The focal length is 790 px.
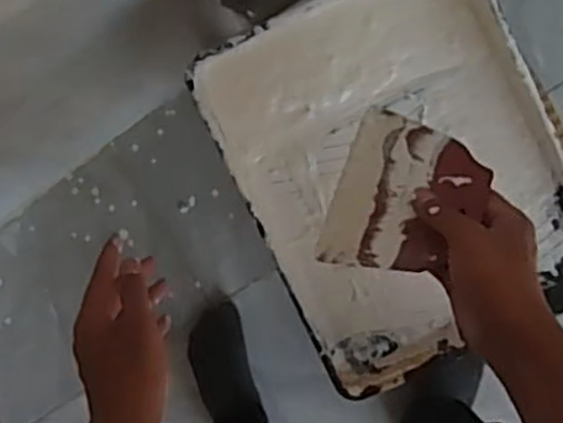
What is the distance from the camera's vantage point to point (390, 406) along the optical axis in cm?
118.9

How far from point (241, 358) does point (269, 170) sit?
1.736ft

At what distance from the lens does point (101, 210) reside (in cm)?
124.1

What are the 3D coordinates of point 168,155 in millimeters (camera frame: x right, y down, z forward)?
(-174, -87, 1203)

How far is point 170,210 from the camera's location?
1223 mm

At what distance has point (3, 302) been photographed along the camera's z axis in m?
1.270

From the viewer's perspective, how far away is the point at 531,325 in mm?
490

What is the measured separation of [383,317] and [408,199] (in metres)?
0.218

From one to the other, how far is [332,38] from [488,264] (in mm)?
300

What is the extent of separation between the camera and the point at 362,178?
23.17 inches

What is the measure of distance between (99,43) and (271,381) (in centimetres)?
64.9

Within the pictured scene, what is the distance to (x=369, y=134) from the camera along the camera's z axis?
597 millimetres

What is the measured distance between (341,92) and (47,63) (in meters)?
0.283

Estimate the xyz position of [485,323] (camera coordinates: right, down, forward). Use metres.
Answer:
(0.127, 0.069, 0.505)

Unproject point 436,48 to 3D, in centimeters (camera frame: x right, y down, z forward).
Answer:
(14.4, -15.1, 72.8)

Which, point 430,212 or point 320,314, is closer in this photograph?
point 430,212

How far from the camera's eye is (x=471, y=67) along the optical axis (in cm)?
72.5

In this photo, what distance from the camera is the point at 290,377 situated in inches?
48.33

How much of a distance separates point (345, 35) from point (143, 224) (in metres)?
0.613

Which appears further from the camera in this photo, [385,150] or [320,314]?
[320,314]
